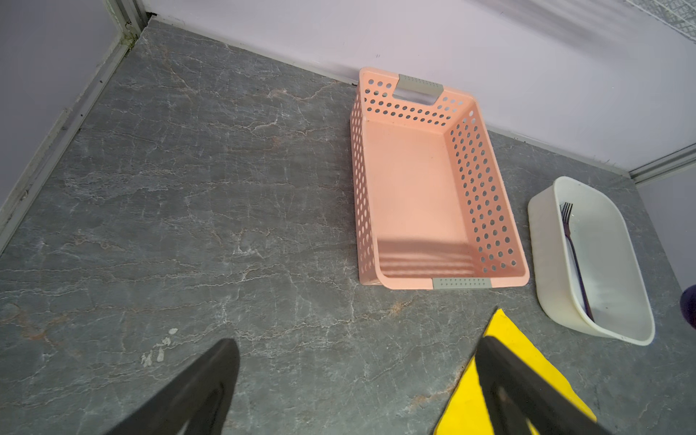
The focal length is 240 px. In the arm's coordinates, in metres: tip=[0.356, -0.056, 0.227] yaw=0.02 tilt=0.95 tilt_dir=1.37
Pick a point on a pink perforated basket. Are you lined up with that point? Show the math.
Pink perforated basket: pixel (436, 228)
Where the gripper would land if it went straight down: (293, 345)
Offset right in the image: about 0.205 m
Offset up in the image: about 0.154 m
Image right, in the arm's axes = (cos(yaw), sin(yaw)) = (cos(0.02), sin(0.02)) = (1.000, 0.020)
Image up, in the arm's axes = (-sin(yaw), cos(yaw)) = (-0.020, 1.000)
Move = offset right * image right + offset up * image up = 0.205 * (1.000, 0.020) + 0.154 * (-0.020, 1.000) = (0.202, 0.158) m
New position = tip + move = (0.356, -0.056) + (0.202, 0.158) = (0.558, 0.102) m
Length of the move = sqrt(0.202^2 + 0.158^2) = 0.256 m
Lined up (within 0.02 m)? 0.256 >= 0.02, so no
